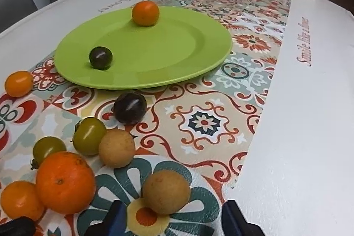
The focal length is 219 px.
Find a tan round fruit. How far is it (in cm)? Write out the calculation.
Location: (166, 192)
Edges: (146, 178), (185, 206)
Span in the image = sqrt((185 - 146)^2 + (206 - 178)^2) = 48 px
True span ≈ 2.9 cm
Distance from the camera = focal length * true span / span in the image = 219 * 2.9 / 48 = 13.2 cm
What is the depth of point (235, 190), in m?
0.150
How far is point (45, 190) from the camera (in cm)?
11.6
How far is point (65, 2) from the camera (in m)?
0.451
